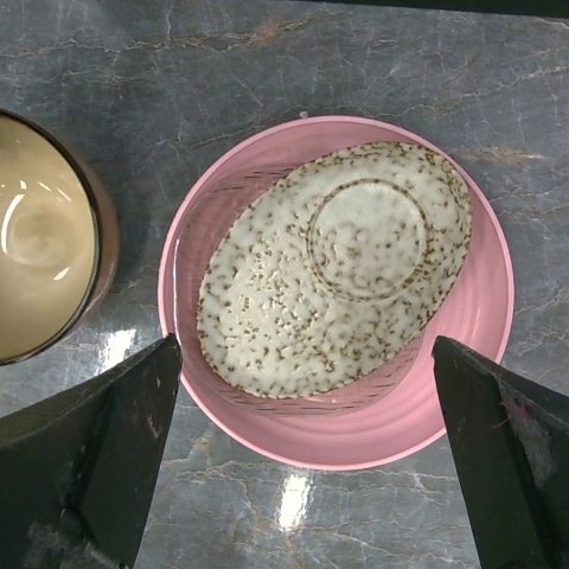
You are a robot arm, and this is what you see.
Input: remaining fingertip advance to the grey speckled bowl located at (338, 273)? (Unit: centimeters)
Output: 9 centimeters
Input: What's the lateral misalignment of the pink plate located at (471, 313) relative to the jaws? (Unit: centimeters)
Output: 10 centimeters to the right
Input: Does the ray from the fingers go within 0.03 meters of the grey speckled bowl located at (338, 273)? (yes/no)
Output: no
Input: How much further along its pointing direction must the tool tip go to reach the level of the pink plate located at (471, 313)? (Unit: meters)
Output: 0.08 meters
